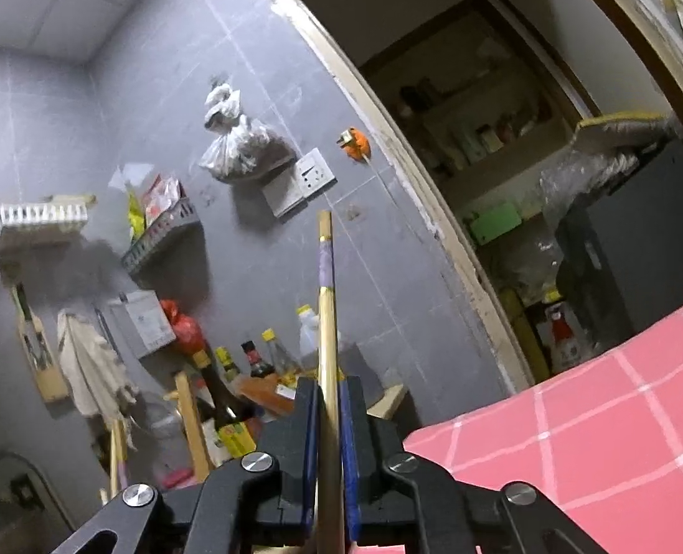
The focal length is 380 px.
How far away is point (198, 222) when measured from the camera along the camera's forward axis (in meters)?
0.983

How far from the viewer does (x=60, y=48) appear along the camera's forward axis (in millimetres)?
992

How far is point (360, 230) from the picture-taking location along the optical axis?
2.676ft

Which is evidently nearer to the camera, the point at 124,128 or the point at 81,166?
the point at 81,166

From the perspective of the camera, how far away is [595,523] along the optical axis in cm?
17.1

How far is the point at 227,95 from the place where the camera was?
846 mm

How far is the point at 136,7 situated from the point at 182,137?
0.705 meters

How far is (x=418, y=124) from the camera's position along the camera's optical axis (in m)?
1.973

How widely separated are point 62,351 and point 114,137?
2.619 feet

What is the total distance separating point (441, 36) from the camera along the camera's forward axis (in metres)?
1.844

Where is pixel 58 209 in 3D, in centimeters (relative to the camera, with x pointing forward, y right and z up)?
(72.3, -67.4, 16.9)

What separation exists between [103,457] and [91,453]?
2.9 cm

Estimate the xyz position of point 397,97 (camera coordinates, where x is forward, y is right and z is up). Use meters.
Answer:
(1.998, 0.327, 1.023)

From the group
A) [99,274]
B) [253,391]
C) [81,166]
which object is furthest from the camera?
[81,166]

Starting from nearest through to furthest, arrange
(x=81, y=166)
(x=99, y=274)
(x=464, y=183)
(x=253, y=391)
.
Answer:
1. (x=253, y=391)
2. (x=99, y=274)
3. (x=81, y=166)
4. (x=464, y=183)

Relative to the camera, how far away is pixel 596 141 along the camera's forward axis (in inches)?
37.67

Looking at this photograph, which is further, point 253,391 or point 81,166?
point 81,166

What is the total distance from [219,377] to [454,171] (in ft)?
5.361

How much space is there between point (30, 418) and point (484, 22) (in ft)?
8.358

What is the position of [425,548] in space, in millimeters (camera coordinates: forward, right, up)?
(53, 15, -47)

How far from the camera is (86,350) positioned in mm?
722

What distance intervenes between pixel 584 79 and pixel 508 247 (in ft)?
3.146
